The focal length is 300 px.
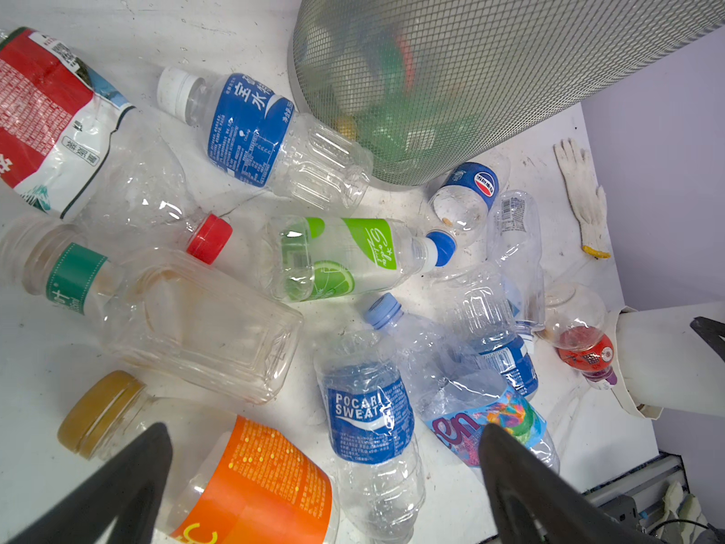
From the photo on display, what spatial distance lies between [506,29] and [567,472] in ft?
1.54

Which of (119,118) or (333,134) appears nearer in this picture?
(119,118)

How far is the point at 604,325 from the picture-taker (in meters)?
0.43

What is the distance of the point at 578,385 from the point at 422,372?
1.073ft

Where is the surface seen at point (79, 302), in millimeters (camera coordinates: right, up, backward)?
(-150, -15, -145)

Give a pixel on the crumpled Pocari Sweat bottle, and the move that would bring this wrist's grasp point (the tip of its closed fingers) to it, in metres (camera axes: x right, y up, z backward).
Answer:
(366, 424), offset (0.014, -0.045, -0.112)

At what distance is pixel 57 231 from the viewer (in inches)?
5.72

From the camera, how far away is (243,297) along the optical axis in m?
0.18

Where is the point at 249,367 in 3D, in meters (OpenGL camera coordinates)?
(-0.065, -0.051, -0.169)

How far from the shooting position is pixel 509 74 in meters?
0.19

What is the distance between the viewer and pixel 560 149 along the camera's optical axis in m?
0.59

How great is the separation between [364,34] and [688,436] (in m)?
0.79

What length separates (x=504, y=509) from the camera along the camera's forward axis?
3.53 inches

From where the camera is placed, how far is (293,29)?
304 millimetres

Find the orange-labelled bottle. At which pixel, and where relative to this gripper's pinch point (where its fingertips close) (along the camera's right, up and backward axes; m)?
(259, 481), offset (-0.046, -0.059, -0.072)

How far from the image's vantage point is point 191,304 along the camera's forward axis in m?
0.16

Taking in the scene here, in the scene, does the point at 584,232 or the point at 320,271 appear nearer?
the point at 320,271

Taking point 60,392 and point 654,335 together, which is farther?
point 654,335

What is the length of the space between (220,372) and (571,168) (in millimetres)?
667
